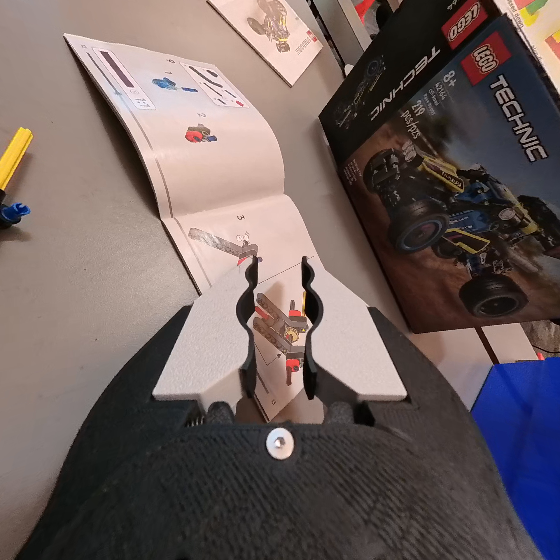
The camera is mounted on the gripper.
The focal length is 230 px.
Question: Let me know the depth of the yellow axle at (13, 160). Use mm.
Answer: 100 mm

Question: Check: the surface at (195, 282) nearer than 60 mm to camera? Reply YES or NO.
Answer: NO

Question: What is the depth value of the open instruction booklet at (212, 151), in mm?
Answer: 151 mm

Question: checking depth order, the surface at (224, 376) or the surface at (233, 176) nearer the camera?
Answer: The surface at (224, 376)

